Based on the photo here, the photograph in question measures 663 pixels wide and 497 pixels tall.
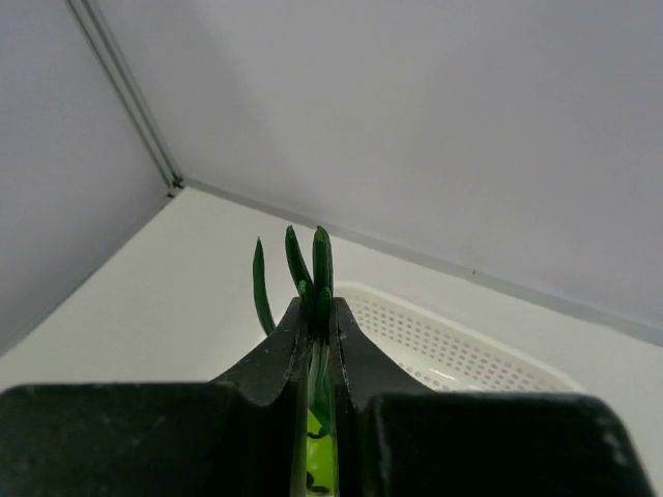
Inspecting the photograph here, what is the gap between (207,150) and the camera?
2.383 ft

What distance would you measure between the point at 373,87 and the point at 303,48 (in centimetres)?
9.6

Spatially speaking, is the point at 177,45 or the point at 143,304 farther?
the point at 143,304

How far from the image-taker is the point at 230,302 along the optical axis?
0.612m

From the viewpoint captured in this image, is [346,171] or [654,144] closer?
[654,144]

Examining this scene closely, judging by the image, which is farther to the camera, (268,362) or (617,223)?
(617,223)

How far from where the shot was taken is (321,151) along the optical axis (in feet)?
1.918

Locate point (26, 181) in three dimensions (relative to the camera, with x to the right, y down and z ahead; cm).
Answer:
(-47.0, -10.8, 61.9)

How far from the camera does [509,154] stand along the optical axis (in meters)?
0.443

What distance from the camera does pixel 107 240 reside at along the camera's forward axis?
0.773 m

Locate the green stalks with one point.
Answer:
[316, 271]

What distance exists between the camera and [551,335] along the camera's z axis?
1.712 ft

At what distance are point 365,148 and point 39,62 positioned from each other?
491 mm

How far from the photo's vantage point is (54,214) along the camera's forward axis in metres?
0.672

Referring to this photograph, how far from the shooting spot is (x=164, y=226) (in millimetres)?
740

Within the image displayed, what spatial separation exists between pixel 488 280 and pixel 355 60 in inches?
13.91

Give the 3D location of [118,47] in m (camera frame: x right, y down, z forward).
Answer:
(-0.340, -0.328, 0.642)

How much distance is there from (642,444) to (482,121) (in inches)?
15.20
